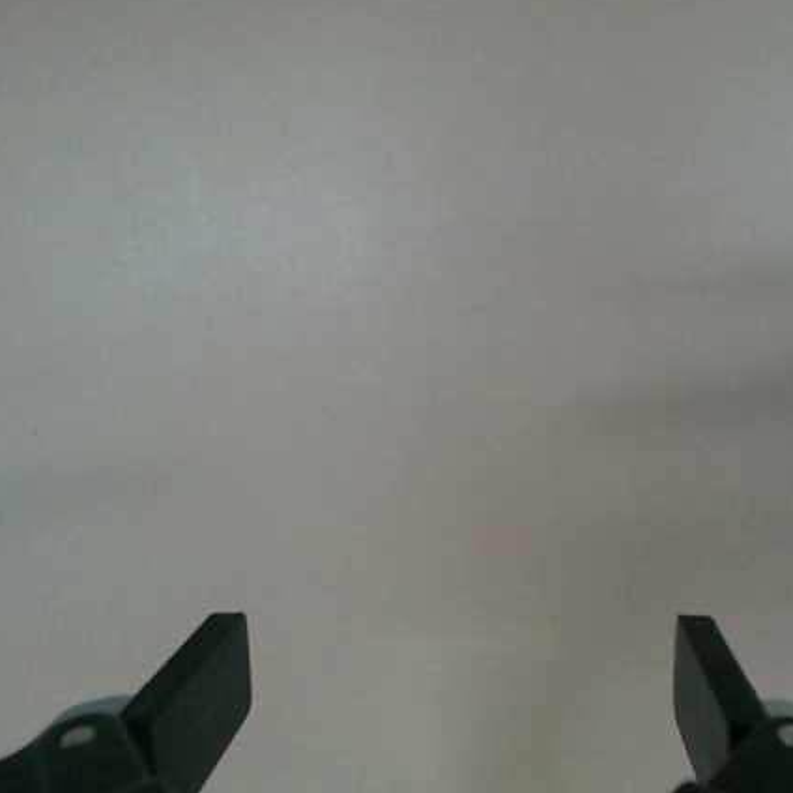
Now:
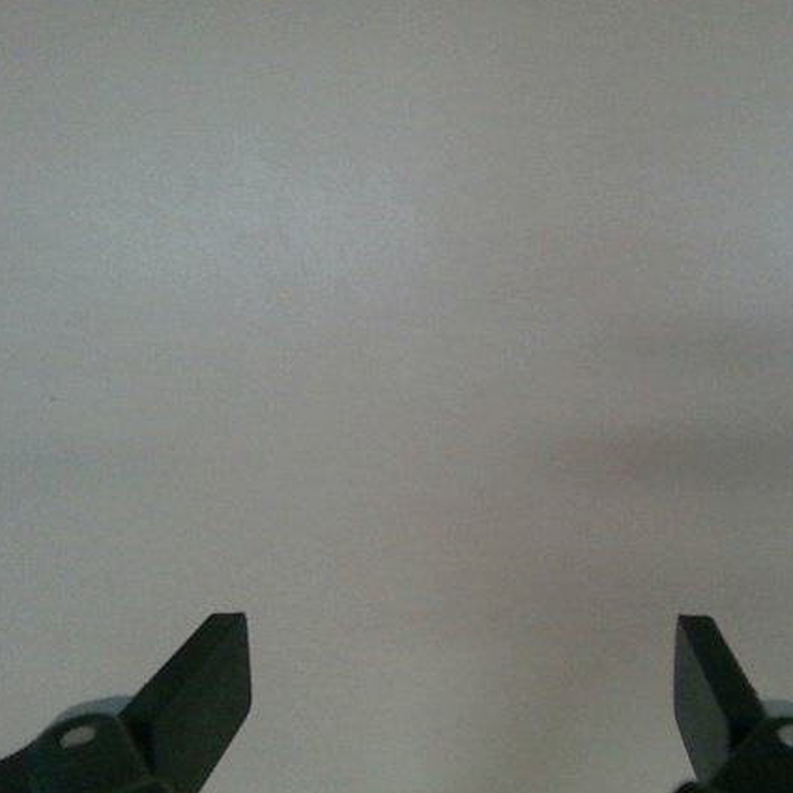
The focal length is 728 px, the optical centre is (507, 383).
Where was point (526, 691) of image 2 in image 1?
[524, 671]
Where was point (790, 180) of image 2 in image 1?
[734, 137]
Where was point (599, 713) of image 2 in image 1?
[599, 687]
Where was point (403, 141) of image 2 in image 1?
[338, 143]
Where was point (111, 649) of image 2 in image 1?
[122, 665]
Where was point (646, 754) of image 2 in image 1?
[650, 723]
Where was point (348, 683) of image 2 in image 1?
[351, 678]
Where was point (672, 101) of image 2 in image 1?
[604, 71]
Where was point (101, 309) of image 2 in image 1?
[70, 341]
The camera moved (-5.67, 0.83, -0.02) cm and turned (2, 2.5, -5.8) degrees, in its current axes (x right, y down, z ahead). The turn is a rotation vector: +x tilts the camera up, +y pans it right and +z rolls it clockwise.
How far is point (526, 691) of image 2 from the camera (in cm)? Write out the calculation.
Same point in image 1: (524, 671)
Lens distortion: small
With the camera's turn undone = (524, 671) rotated by (-2, -2.5, 5.8) degrees = (461, 700)
Parallax in x = 461 - 526 = -65 px
Pixels from centre = 461 - 507 = -46 px
Depth = (focal length · move right - pixels from centre · move ahead) / parallax = (728 · (-5.67) - (-46) · (-0.02)) / (-65) = (-4127.76 - 0.92) / (-65) = -4128.68 / (-65) = 63.5 cm
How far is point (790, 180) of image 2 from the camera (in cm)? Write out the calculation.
Same point in image 1: (734, 137)
Lens distortion: small
With the camera's turn undone = (734, 137) rotated by (-2, -2.5, 5.8) degrees = (719, 190)
Parallax in x = 719 - 790 = -71 px
Pixels from centre = 719 - 507 = 212 px
Depth = (focal length · move right - pixels from centre · move ahead) / parallax = (728 · (-5.67) - 212 · (-0.02)) / (-71) = (-4127.76 - (-4.24)) / (-71) = -4123.52 / (-71) = 58.1 cm
